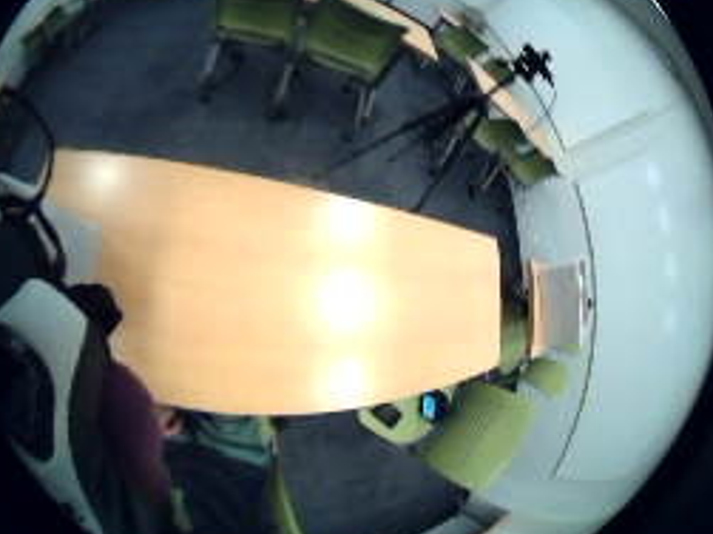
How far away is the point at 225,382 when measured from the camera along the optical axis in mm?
291

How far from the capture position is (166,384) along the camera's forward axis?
0.798 feet

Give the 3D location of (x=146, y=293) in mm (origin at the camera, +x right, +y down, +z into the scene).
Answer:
(-339, 47, 247)

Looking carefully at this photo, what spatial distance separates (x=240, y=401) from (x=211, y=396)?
0.164 ft

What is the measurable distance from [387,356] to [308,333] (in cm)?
17.8

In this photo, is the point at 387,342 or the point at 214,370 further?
the point at 387,342

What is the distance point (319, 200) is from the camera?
15.72 inches

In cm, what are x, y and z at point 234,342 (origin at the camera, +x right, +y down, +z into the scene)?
(-19.8, 12.5, 30.7)

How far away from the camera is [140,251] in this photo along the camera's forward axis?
9.82 inches

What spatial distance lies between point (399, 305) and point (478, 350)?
336 millimetres

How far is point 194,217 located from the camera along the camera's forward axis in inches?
11.64

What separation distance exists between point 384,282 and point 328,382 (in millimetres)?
226

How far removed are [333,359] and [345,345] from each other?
3.4cm

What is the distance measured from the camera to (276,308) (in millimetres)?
345

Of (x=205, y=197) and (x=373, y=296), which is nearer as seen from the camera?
(x=205, y=197)

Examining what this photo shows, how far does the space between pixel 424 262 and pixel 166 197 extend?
0.550 meters

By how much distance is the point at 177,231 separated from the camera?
11.05 inches

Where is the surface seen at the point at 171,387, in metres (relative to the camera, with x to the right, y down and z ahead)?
(-0.303, 0.207, 0.247)

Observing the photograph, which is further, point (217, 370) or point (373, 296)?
point (373, 296)

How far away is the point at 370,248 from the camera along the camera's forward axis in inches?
17.22

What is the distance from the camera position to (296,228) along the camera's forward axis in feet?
1.229
